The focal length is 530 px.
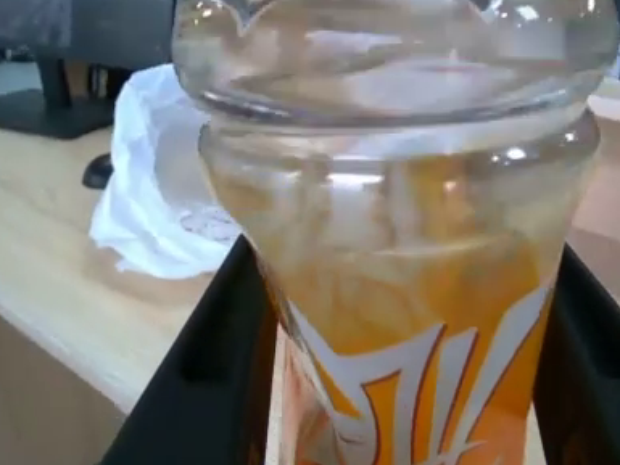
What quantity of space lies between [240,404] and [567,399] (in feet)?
0.172

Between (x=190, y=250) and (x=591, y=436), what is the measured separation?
461 mm

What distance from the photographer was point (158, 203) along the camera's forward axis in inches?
21.94

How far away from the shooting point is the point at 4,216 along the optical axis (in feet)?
2.014

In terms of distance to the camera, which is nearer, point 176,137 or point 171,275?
point 171,275

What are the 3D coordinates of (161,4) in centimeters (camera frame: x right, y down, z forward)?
(-21.1, -32.7, 78.1)

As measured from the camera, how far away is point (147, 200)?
53.9 centimetres

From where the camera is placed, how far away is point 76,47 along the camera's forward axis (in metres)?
0.840

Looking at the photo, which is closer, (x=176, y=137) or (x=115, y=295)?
(x=115, y=295)

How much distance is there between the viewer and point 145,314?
0.461m

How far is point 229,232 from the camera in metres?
0.580

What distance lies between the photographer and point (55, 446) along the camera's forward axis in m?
1.342

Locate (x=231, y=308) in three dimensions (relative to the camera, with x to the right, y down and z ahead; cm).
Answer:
(-1.4, 1.4, 9.7)

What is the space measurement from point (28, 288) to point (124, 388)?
174 millimetres

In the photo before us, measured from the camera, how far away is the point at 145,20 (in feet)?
2.607

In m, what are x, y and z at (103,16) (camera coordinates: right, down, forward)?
(-0.304, -0.320, 0.815)

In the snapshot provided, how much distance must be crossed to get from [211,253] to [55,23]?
1.827 ft

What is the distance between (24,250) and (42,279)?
0.063 meters

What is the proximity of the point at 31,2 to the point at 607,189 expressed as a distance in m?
0.864

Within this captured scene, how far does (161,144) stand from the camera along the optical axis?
0.651m
